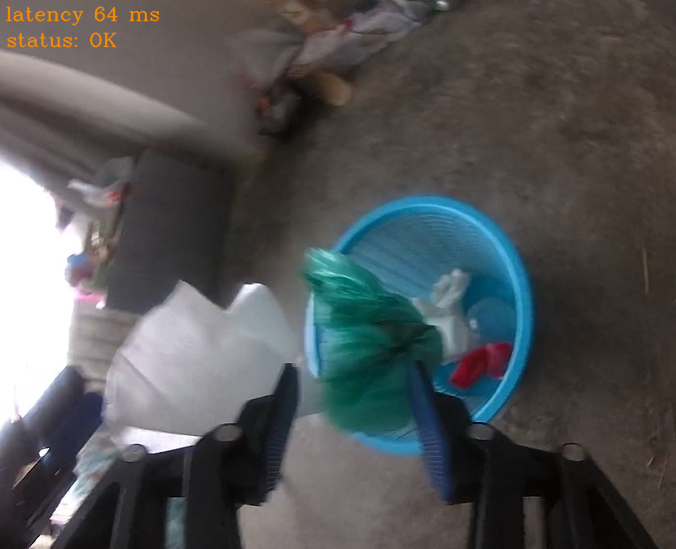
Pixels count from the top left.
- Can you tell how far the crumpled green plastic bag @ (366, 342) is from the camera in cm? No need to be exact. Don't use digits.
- Thirteen centimetres.
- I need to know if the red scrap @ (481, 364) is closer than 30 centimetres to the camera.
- No.
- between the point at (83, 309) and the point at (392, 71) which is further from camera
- The point at (83, 309).
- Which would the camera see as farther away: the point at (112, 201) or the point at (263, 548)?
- The point at (112, 201).
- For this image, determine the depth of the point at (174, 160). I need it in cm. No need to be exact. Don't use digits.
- One hundred centimetres.
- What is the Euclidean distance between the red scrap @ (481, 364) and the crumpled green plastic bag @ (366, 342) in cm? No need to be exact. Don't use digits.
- Thirty-three centimetres.
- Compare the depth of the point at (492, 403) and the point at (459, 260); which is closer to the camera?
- The point at (492, 403).
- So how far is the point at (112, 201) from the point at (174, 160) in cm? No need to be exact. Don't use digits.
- Twenty-seven centimetres.
